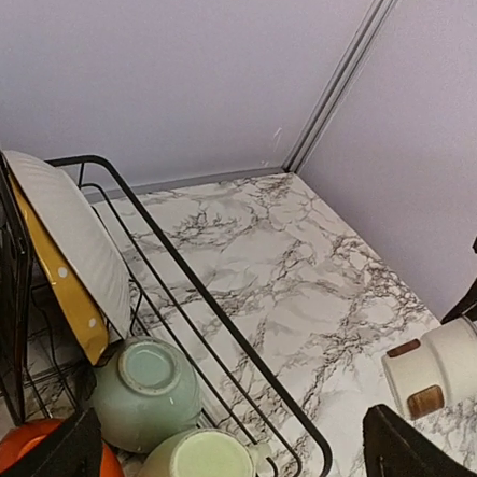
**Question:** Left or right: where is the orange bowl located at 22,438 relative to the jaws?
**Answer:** left

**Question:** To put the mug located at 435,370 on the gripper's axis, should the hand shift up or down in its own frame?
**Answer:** down

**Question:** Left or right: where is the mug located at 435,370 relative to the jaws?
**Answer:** right

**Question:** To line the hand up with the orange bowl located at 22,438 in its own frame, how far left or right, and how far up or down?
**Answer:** left: 15.4 centimeters; down: 13.3 centimeters

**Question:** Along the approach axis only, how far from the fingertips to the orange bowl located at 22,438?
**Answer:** 7.0 centimeters

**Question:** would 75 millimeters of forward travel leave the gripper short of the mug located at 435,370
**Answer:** yes

